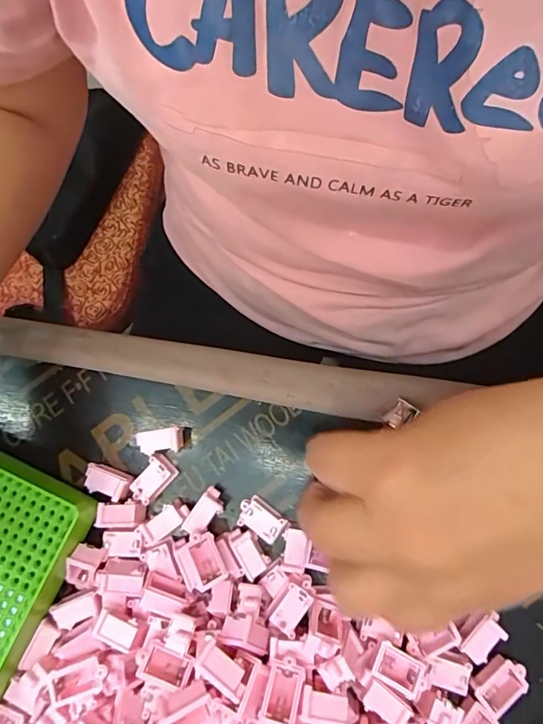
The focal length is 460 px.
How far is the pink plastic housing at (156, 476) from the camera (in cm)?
29.6
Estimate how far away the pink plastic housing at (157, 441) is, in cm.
29.8
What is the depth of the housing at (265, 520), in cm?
28.8
